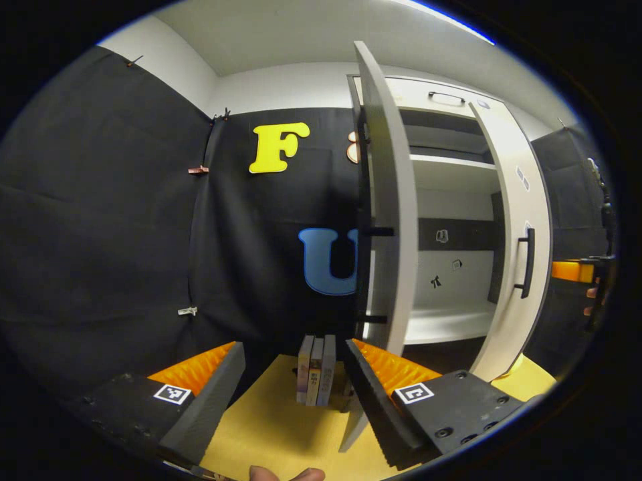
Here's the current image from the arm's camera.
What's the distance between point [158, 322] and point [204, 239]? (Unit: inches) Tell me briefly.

The distance from point [158, 322] to point [204, 239] is 18.5 in.

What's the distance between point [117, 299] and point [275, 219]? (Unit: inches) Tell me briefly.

The distance from point [117, 299] to point [275, 219] is 29.5 in.

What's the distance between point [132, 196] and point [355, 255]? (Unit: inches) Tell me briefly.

The distance from point [132, 196] to point [355, 255] is 36.3 in.

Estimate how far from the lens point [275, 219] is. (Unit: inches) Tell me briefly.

Measured from the camera, point [275, 219] is 36.5 in away.

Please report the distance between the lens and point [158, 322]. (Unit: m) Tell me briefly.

Point [158, 322] appears at a camera distance of 0.592 m.

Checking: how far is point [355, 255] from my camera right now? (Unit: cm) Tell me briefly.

From where the picture was taken, point [355, 255] is about 89.3 cm away.

